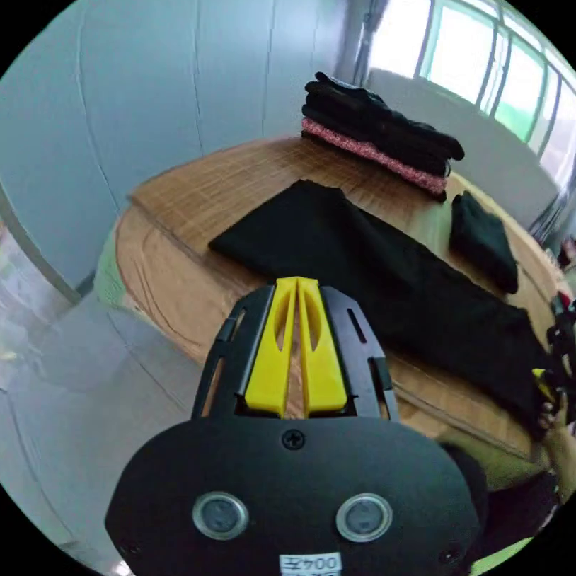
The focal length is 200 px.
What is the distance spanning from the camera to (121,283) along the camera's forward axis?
0.382 metres

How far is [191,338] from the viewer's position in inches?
12.13

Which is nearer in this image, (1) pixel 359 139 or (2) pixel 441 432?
(2) pixel 441 432

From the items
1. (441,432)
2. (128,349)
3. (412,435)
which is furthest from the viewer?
(128,349)

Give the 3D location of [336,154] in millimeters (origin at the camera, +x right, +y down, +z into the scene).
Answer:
(177, -491, 628)

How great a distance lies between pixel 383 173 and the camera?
23.94 inches

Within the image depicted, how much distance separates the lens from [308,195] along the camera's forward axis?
41.1 cm

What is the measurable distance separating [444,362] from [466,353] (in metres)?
0.068

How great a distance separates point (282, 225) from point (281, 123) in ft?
5.561

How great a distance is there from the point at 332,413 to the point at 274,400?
0.021 metres

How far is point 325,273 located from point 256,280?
0.325ft

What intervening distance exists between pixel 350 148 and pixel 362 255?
55.8cm

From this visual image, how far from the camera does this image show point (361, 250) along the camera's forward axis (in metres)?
0.318

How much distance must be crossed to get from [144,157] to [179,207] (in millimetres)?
846

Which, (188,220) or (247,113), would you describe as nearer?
(188,220)

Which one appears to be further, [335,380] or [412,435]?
[335,380]

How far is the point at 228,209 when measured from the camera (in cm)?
34.9

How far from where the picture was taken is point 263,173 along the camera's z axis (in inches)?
17.36

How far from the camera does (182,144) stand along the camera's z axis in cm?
87.5

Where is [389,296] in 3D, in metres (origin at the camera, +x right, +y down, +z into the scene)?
(0.149, 0.013, 0.270)

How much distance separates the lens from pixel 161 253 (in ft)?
0.989

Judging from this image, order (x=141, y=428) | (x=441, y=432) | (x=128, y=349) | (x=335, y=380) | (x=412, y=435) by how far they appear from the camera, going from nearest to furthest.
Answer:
(x=412, y=435) → (x=335, y=380) → (x=441, y=432) → (x=141, y=428) → (x=128, y=349)

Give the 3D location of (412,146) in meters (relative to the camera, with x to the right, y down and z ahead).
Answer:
(0.414, -0.471, 0.483)
